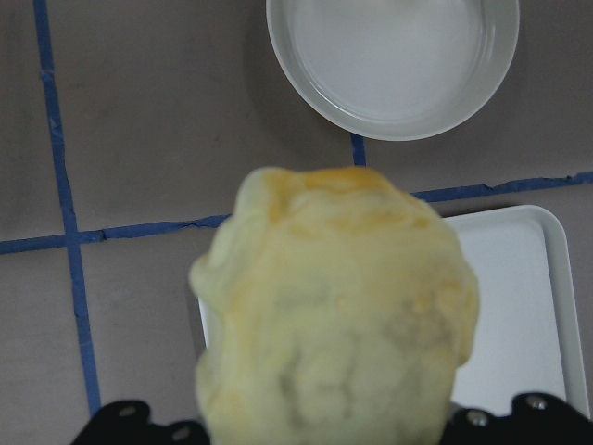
Query: What's the range from the camera to the point at (191, 202) (centimeters)? No need to be exact. Number only.
Result: 35
Query: Depth of the point at (77, 41) from the viewer (centimeters)? No need to be exact. Number only.
Result: 34
Query: From the camera's point of view, how much farther is the point at (258, 141) than the point at (347, 349) (centimeters)? No need to be exact. Number only.
Result: 24
Query: Find the depth of the point at (358, 237). Use centimeters. No need to be exact. Number only.
Result: 12
